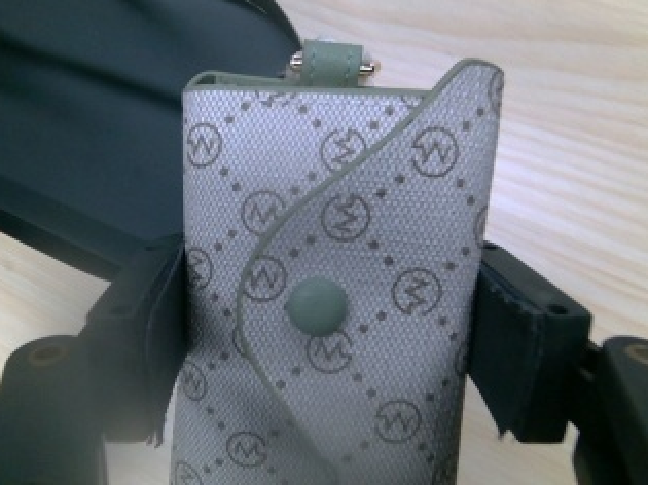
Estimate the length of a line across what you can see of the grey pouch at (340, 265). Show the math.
True span ≈ 5.2 cm
Edge pixels: (188, 261), (476, 270)
Span in pixels = sqrt((476 - 188)^2 + (270 - 261)^2) = 288 px
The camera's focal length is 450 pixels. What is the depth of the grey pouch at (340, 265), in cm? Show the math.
Distance from the camera = focal length * true span / span in pixels = 450 * 5.2 / 288 = 8.1 cm
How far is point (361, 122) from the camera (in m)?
0.074
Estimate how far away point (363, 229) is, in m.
0.076
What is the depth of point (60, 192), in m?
0.239
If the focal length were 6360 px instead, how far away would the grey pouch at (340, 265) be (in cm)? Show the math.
Distance from the camera = focal length * true span / span in pixels = 6360 * 5.2 / 288 = 114.8 cm
